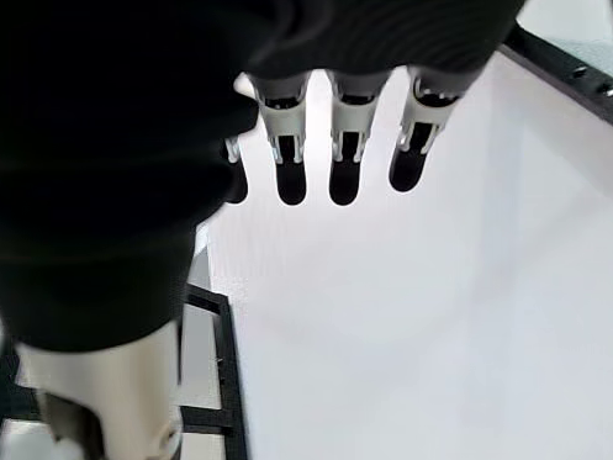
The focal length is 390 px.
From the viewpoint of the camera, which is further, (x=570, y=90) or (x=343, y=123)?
(x=570, y=90)

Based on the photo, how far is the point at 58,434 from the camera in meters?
0.06

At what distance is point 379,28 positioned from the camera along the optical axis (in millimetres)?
73

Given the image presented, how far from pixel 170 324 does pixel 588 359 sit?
378 mm

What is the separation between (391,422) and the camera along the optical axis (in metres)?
0.40

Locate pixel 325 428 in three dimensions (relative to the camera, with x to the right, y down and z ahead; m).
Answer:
(0.024, 0.242, 0.449)

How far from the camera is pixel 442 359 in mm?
402

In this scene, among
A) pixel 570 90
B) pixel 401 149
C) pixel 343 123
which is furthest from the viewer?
pixel 570 90

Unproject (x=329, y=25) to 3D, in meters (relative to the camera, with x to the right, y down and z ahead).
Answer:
(0.004, -0.033, 0.069)

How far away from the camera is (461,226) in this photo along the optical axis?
0.46 m

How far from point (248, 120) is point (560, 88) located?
472 millimetres

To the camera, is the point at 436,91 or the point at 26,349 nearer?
the point at 26,349

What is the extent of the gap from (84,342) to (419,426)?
0.40 m

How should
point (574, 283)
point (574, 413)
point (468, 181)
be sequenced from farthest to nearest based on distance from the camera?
point (468, 181)
point (574, 283)
point (574, 413)

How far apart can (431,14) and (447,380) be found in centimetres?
38.9

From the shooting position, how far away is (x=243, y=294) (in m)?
0.68

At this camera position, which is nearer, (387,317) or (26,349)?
(26,349)

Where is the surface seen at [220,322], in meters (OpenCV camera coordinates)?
(-0.151, 0.163, 0.654)

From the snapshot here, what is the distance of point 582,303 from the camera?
0.35 m

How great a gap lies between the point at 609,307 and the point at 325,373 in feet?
0.97

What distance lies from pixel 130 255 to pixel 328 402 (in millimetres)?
471

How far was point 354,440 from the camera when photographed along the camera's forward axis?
419mm

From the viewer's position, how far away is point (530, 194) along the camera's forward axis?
426mm
